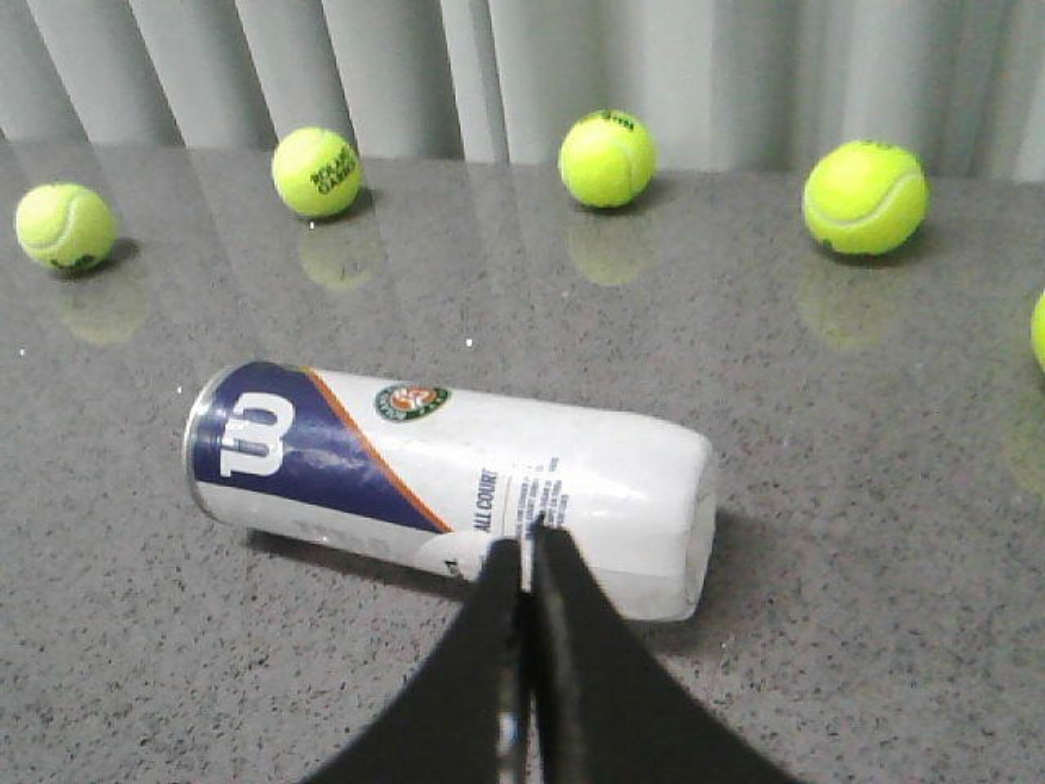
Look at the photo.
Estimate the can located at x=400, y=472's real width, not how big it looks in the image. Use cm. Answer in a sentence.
The span of the can located at x=400, y=472 from edge to edge is 7.1 cm.
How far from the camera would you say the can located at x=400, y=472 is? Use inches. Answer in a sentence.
Seen from the camera, the can located at x=400, y=472 lies at a depth of 11.8 in.
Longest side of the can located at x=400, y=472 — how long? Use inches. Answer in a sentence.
In real life, the can located at x=400, y=472 is about 8.4 in long.
